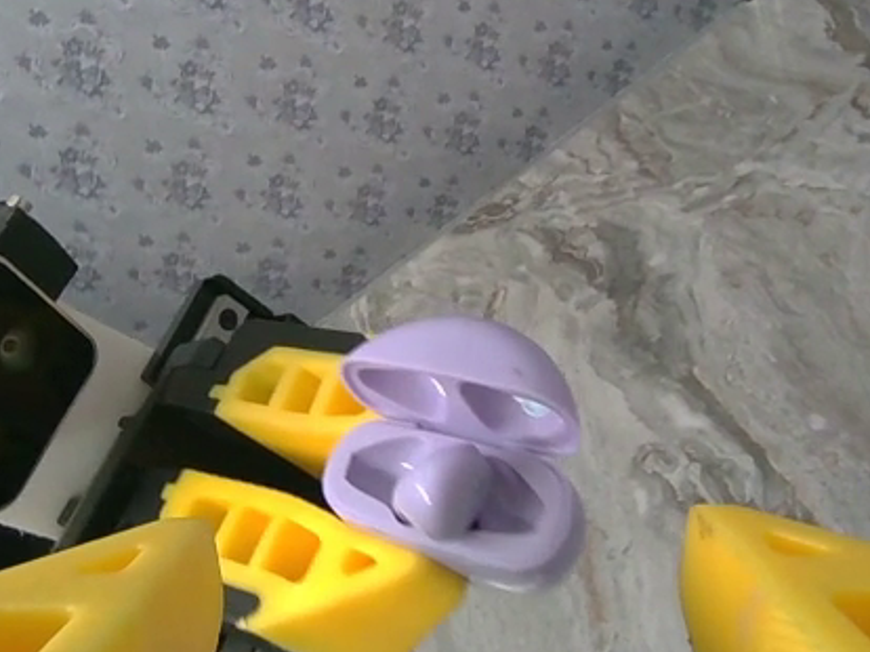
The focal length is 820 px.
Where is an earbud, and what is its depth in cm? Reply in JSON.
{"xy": [440, 495], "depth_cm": 13.8}
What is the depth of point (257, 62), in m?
0.678
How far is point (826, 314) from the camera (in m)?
0.536
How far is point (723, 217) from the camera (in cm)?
62.9
